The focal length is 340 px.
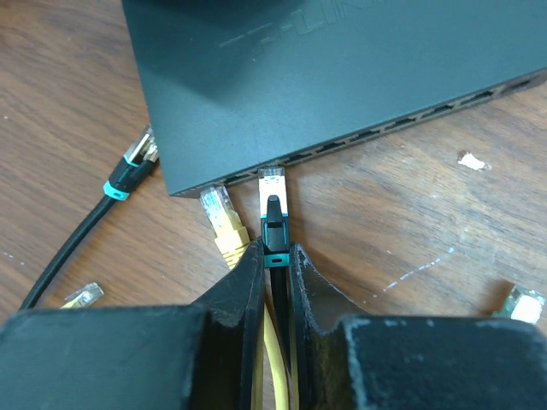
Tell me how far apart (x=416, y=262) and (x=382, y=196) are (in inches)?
1.27

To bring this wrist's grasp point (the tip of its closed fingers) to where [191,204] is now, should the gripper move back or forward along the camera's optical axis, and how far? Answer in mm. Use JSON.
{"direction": "forward", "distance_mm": 22}

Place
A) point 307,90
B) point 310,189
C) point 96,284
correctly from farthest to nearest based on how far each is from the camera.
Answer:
point 96,284
point 310,189
point 307,90

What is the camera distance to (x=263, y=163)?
13.7 centimetres

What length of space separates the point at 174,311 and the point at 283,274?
10.7 cm

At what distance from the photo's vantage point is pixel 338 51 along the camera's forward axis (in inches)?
5.09

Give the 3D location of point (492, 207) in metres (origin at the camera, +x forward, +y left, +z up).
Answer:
(0.137, -0.088, 0.001)

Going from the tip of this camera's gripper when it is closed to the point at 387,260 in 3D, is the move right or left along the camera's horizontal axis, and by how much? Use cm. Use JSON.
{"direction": "right", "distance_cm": 4.8}

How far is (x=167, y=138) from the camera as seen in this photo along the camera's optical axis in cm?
14.7

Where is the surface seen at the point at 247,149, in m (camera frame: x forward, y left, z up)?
(0.138, 0.013, 0.025)

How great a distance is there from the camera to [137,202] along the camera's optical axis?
0.180m

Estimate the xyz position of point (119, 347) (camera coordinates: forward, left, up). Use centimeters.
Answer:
(3.2, 1.6, -1.3)

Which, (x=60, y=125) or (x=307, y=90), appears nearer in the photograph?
(x=307, y=90)

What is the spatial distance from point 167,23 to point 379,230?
131mm

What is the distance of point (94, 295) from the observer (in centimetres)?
18.2

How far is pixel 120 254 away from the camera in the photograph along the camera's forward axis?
18.2cm

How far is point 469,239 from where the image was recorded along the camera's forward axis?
0.139 meters

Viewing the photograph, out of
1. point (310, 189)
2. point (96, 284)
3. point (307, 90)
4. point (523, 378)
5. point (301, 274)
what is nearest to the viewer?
point (523, 378)

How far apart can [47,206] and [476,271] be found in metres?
0.227

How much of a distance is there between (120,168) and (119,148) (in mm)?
20

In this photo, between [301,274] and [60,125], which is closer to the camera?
[301,274]

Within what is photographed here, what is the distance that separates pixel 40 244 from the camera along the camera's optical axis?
19.6 centimetres

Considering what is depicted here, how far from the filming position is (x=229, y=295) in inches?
3.53

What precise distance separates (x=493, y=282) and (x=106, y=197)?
186mm

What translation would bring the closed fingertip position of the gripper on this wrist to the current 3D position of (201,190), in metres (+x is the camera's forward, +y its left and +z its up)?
(0.002, 0.034, 0.027)

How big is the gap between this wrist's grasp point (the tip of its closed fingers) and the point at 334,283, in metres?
0.030

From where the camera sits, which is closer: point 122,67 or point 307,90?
point 307,90
